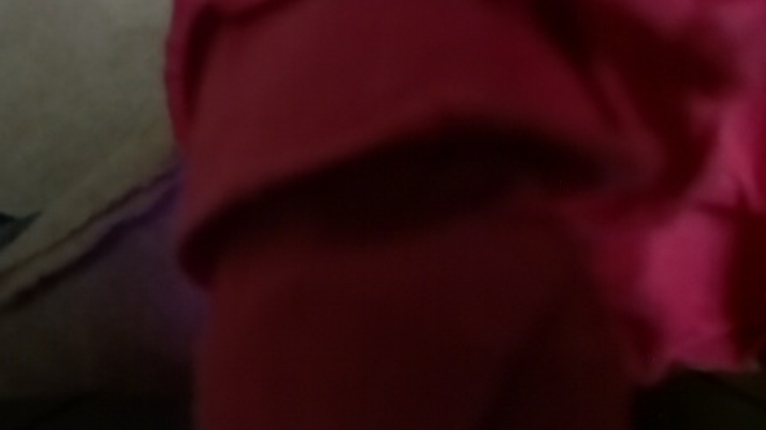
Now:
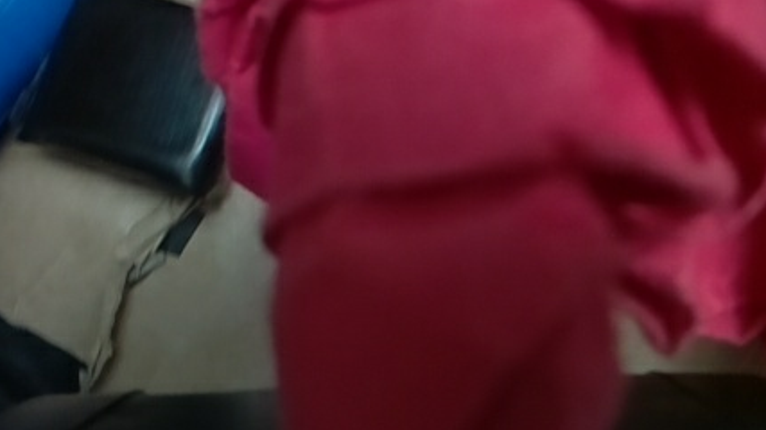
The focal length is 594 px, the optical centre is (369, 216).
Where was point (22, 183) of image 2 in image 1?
out of view
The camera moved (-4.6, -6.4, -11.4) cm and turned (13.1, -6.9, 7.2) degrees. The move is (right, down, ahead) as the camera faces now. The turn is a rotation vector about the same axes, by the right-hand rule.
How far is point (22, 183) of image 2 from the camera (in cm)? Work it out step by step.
Match in image 1: out of view, so can't triangulate
Depth by eye ≈ 15.2 cm
